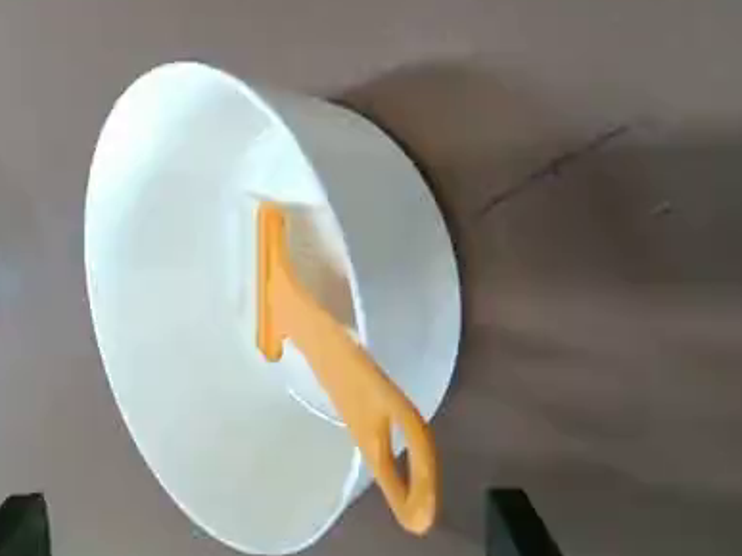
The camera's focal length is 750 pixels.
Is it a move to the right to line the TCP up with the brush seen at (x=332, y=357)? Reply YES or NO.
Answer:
YES
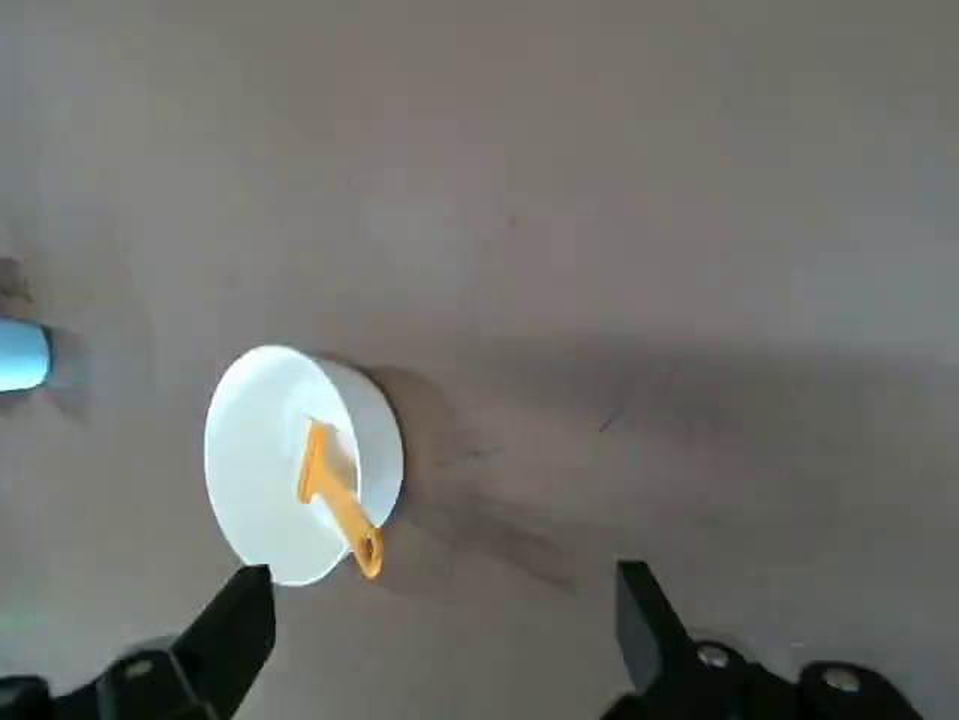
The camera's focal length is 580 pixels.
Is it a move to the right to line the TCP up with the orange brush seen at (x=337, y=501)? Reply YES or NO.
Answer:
NO
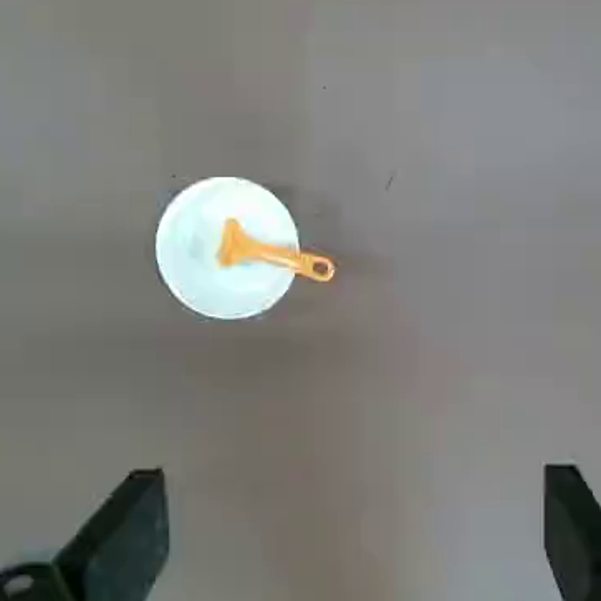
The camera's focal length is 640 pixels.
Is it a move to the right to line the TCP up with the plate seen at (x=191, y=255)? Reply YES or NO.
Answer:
NO
